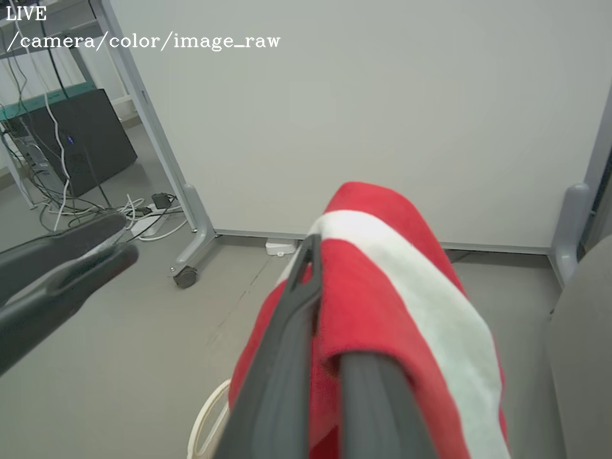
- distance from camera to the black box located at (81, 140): 1733 mm
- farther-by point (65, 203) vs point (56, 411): 1005 mm
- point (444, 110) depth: 560 mm
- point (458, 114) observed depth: 555 mm
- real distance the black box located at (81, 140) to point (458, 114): 1925 mm
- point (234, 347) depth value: 707 mm
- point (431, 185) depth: 658 mm
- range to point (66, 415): 654 mm
